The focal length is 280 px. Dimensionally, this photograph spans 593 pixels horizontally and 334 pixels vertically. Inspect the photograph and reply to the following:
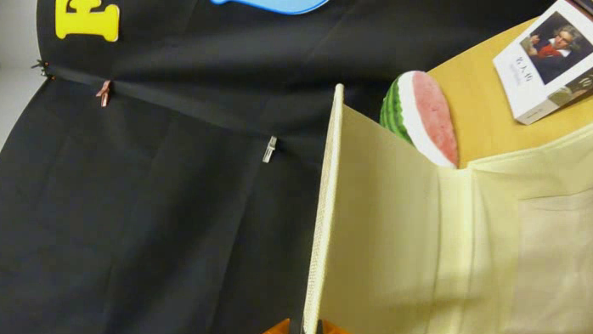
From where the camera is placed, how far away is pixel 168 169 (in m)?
0.89

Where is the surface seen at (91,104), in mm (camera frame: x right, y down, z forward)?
(-804, -325, 859)

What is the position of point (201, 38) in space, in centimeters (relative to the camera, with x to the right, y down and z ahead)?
(-27.5, -44.2, 70.7)

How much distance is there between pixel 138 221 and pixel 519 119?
105.9cm

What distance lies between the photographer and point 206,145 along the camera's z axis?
0.95 m

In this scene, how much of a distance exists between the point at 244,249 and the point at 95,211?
1.838 feet

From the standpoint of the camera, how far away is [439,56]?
65.7cm

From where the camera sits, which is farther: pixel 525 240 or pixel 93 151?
pixel 93 151

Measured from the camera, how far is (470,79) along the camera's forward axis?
0.54 meters

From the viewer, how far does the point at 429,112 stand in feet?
1.58

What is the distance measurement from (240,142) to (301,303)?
2.292 ft

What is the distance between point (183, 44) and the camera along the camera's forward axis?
724mm

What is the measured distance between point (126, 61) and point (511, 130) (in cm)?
109.4

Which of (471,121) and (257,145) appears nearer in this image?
(471,121)

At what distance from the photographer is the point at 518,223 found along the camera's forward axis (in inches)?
12.42

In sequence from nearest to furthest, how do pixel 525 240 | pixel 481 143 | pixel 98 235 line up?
1. pixel 525 240
2. pixel 481 143
3. pixel 98 235

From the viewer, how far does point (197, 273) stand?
817 millimetres
